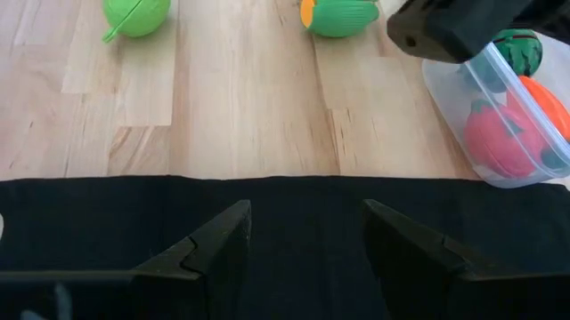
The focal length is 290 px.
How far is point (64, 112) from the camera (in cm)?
23.5
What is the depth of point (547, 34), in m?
0.135
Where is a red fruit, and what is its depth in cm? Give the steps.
Location: (497, 138)
Opposite edges: (466, 122), (539, 155)
Apparent span = √((539 − 466)² + (155 − 122)²) = 80 px
Actual span ≈ 6.3 cm
Distance from the camera = focal length × actual span / apparent span = 290 × 6.3 / 80 = 22.8 cm
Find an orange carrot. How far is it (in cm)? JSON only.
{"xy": [548, 97], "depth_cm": 23.5}
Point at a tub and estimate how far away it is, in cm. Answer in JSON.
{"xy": [500, 116], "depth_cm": 22.1}
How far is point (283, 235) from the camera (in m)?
0.209
